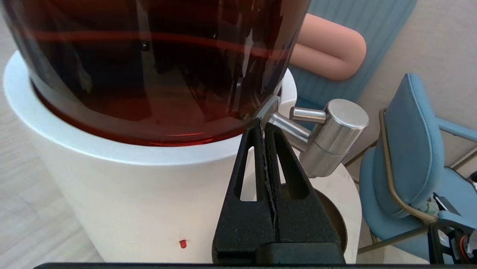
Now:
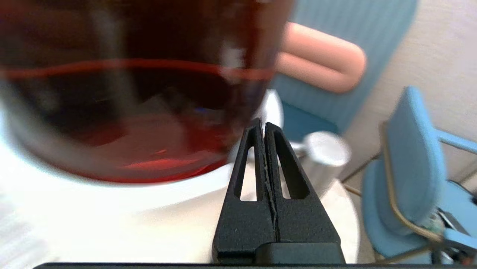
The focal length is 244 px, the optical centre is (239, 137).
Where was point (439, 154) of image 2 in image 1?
[437, 139]
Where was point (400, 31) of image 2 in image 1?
[401, 18]
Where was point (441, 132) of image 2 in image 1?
[440, 119]
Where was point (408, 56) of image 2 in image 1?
[409, 44]
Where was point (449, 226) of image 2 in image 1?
[443, 209]
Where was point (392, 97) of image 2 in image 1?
[392, 85]
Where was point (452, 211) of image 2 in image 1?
[446, 196]
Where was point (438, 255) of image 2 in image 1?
[434, 234]
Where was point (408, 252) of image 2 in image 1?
[405, 234]
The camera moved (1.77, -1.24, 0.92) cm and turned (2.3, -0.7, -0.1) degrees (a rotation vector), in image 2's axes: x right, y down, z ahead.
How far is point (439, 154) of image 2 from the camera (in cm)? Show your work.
Same point in image 1: (437, 139)
Lens distortion: small
Corrected for the turn = (437, 139) rotated by (-2.3, 0.7, 0.1) degrees = (442, 149)
Parallax in y = 149 - 154 = -5 px, too small to triangulate
Depth by eye ≈ 60.0 cm
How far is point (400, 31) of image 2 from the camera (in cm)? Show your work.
Same point in image 1: (401, 18)
Lens distortion: small
Corrected for the turn = (401, 18) rotated by (-2.3, 0.7, 0.1) degrees = (402, 29)
Parallax in x = 402 - 400 = 2 px, too small to triangulate
Depth by eye ≈ 87.4 cm
